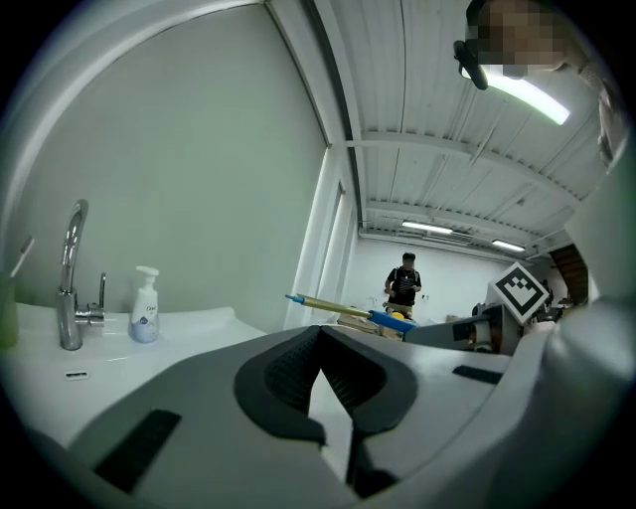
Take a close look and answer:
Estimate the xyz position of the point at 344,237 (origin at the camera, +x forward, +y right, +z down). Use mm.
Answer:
(2235, 393, -276)

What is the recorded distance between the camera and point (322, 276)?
212.9cm

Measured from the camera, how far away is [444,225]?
2836 mm

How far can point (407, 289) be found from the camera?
219.5 cm

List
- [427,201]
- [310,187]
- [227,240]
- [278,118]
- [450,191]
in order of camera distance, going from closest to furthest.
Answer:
[227,240], [278,118], [310,187], [450,191], [427,201]

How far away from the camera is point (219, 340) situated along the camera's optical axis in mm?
381

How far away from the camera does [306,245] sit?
4.418ft

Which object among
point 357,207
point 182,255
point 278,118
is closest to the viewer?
point 182,255

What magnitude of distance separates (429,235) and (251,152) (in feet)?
13.164

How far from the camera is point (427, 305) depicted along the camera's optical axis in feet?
10.656

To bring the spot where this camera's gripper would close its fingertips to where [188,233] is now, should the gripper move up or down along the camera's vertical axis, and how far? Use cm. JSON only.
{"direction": "up", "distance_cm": 13.6}

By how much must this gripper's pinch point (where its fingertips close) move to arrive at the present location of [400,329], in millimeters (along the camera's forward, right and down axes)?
(80, 112, 55)

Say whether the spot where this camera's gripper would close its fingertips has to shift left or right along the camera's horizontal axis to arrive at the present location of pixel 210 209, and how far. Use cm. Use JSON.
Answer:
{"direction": "left", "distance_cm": 44.7}

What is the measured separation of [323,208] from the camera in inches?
54.35

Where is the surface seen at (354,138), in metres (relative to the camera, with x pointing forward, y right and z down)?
(1.472, 0.420, -1.365)

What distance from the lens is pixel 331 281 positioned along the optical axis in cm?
211.5

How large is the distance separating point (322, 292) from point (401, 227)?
276.9 centimetres

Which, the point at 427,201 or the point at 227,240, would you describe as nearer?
the point at 227,240

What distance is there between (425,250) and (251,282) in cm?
418.1

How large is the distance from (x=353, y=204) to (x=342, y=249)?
1002 millimetres

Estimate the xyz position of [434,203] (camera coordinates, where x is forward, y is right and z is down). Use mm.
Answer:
(2378, 2235, -1002)

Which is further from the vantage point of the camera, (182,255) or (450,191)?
(450,191)

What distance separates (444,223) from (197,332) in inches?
162.83

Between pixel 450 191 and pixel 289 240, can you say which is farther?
pixel 450 191

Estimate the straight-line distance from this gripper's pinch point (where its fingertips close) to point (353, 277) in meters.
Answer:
3.848

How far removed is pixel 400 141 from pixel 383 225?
2.462m

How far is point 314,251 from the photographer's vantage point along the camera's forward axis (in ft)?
4.319
